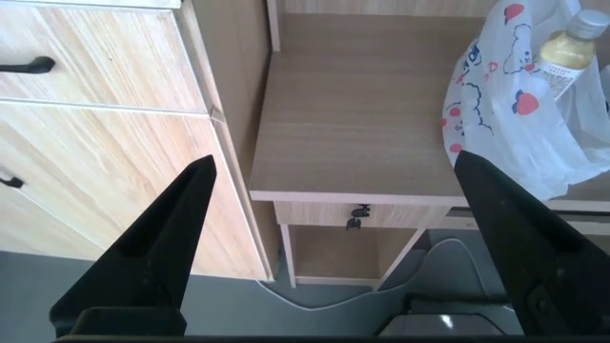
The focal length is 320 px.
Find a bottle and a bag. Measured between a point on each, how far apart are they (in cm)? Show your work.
Bottle: pixel (568, 48), depth ~ 41.9 cm
Bag: pixel (540, 137), depth ~ 37.5 cm
Offset in the image plane ~ 14.4 cm
Depth offset = 41.9 - 37.5 = 4.4 cm
Distance = sqrt(offset in the image plane**2 + depth offset**2) = sqrt(14.4**2 + 4.4**2) = 15.1 cm
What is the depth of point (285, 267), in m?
1.118
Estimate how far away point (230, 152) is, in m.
0.480
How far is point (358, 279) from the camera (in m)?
0.987
